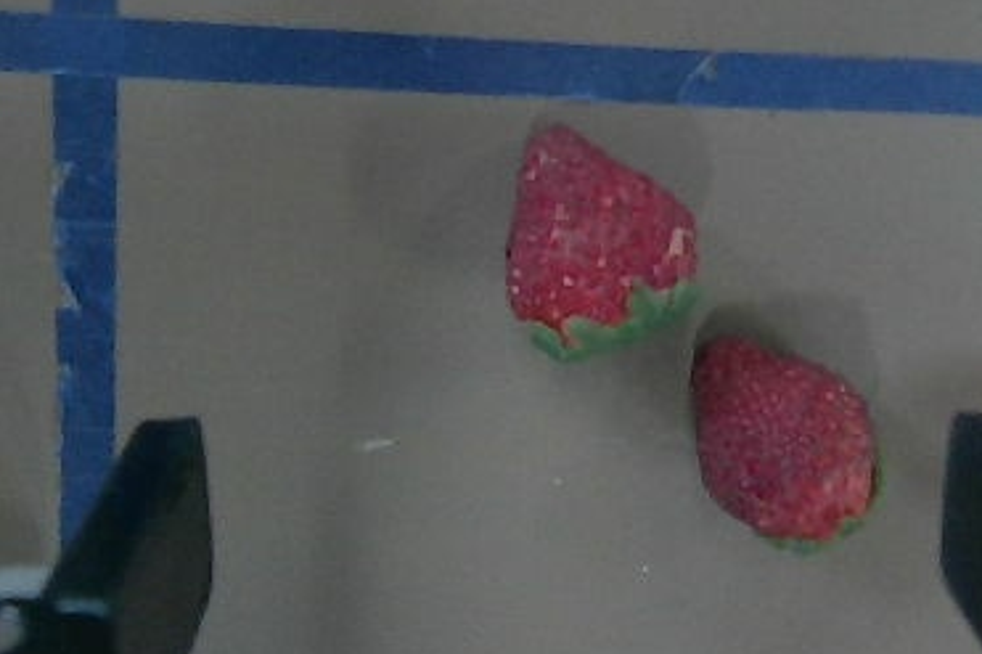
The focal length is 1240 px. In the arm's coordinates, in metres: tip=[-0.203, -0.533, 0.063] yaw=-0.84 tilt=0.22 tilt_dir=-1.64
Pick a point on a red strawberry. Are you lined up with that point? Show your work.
Red strawberry: at (602, 252)
Going straight down, the gripper lands at: (526, 324)
Gap right in the picture ≈ 0.011 m
Gap up in the picture ≈ 0.012 m
Picture right, in the arm's axes = (cos(yaw), sin(yaw)) = (cos(-0.84), sin(-0.84)) = (0.667, -0.745)
Picture up, in the arm's axes = (-sin(yaw), cos(yaw)) = (0.745, 0.667)
Move = gap right × picture right + gap up × picture up = 0.011 × (0.667, -0.745) + 0.012 × (0.745, 0.667) = (0.016, 0.000) m
New position = tip + move = (-0.203, -0.533) + (0.016, 0.000) = (-0.187, -0.533) m
Length of the move = √(0.016² + 0.000²) = 0.016 m
Lined up (within 0.02 m)? 0.016 < 0.02, so yes
